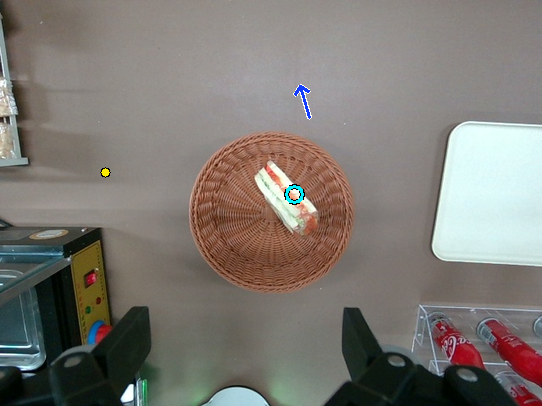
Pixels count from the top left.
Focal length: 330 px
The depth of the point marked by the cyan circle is 54cm.
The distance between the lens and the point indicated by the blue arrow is 59cm.
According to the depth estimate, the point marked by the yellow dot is 63cm from the camera.
